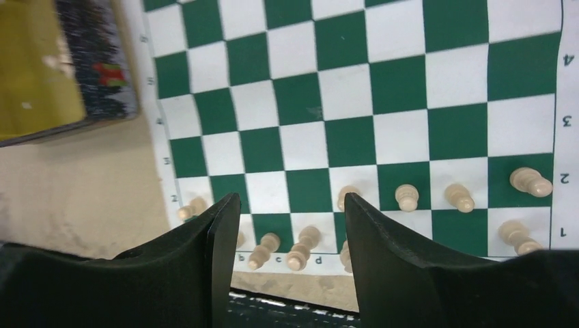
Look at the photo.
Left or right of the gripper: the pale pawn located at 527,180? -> right
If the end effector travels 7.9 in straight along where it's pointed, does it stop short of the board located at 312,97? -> nope
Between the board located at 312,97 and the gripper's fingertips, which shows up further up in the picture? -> the board located at 312,97
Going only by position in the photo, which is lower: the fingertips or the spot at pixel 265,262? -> the spot at pixel 265,262
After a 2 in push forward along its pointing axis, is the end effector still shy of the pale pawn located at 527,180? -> nope
